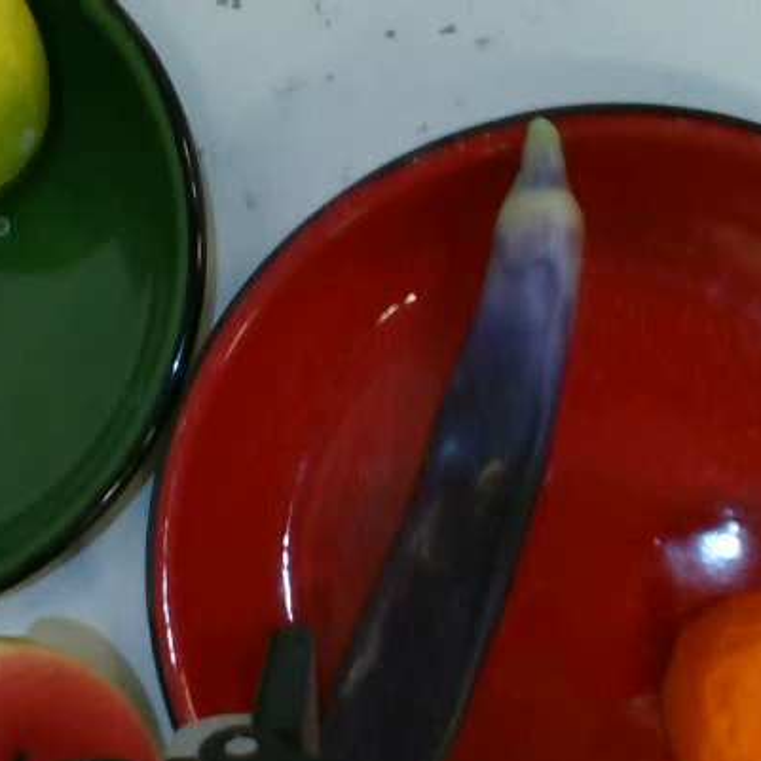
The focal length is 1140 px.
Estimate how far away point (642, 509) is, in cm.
32.9
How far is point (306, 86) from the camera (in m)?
0.363
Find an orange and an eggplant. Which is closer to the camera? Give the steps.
Orange: pixel (752, 714), depth ≈ 27.0 cm
Eggplant: pixel (477, 456), depth ≈ 30.2 cm
Depths: 27.0 < 30.2
Closer to the camera: orange
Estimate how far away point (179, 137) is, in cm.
34.1
